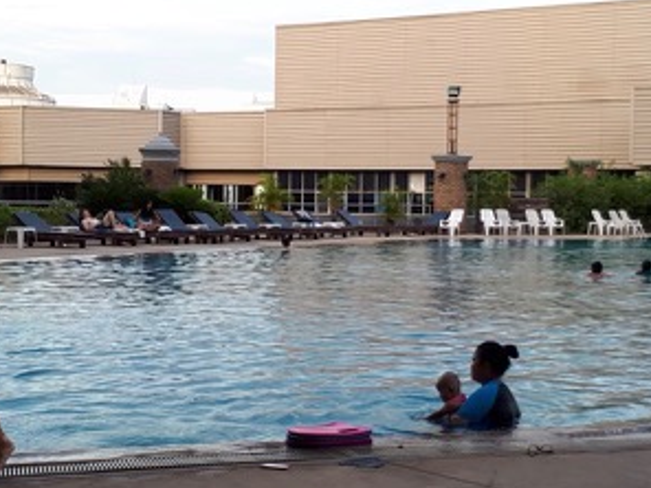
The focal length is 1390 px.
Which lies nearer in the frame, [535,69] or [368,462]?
[368,462]

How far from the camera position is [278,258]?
2689cm

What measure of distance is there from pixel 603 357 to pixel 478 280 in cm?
942

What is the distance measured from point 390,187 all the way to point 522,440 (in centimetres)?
5090

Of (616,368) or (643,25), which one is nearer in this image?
(616,368)

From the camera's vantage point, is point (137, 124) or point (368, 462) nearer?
point (368, 462)

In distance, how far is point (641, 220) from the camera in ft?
148

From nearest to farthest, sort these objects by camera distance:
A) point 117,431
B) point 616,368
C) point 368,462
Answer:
point 368,462 < point 117,431 < point 616,368

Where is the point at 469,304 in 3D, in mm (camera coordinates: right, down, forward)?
(1743, 732, 16820)

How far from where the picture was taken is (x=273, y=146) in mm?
59863

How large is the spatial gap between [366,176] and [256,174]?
561 centimetres

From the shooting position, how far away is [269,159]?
6011 cm

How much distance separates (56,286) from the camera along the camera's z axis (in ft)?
61.6

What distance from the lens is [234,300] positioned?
17.1 m

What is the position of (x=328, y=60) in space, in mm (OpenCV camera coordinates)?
(147, -8023, 60879)

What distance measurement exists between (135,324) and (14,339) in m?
1.69

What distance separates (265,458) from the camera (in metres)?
6.14

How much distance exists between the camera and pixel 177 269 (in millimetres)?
23172

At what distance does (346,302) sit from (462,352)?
4.90 metres

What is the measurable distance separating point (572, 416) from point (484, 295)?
9379 millimetres

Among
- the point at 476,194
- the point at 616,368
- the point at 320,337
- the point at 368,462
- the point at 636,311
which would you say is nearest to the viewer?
the point at 368,462

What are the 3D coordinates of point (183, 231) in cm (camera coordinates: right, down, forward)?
(-325, -28, 3195)

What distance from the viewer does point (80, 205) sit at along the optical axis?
36.0m
